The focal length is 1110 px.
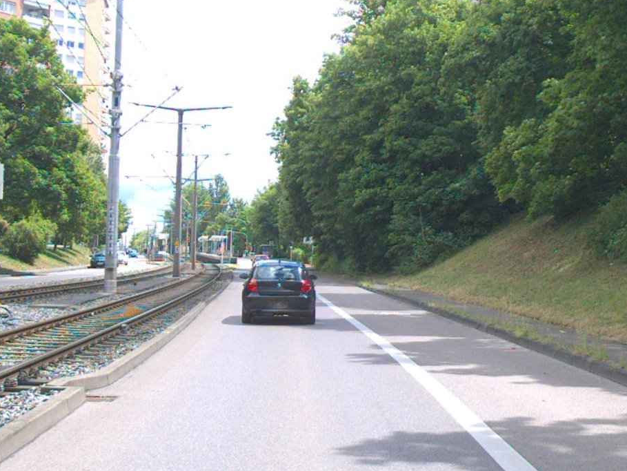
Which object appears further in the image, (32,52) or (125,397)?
(32,52)

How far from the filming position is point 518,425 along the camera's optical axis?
34.1 feet

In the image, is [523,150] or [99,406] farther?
[523,150]

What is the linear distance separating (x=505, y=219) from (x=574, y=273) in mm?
27553

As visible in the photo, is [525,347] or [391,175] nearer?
[525,347]

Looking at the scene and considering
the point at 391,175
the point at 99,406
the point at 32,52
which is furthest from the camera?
the point at 32,52

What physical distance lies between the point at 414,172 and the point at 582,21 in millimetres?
33107

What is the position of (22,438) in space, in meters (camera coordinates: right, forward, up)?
(-2.30, 8.81, -1.53)

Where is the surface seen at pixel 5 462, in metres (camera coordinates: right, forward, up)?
(-2.27, 8.23, -1.60)

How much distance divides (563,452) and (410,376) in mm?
5627

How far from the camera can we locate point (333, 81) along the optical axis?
227 feet

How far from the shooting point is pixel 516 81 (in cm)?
3609

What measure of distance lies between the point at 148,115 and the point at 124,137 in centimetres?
113

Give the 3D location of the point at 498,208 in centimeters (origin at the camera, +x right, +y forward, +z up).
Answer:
(990, 5944, 135)

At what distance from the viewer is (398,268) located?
201 ft

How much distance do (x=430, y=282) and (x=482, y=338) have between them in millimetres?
27155

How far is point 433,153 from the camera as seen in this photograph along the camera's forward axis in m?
60.6

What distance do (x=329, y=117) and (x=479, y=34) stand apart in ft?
104

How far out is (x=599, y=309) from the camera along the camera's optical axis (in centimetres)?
2291

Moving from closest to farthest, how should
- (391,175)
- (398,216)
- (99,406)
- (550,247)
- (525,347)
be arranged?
(99,406), (525,347), (550,247), (398,216), (391,175)

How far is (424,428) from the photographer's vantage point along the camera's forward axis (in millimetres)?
10257

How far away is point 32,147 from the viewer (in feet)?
233

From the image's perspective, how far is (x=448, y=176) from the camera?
5970 centimetres
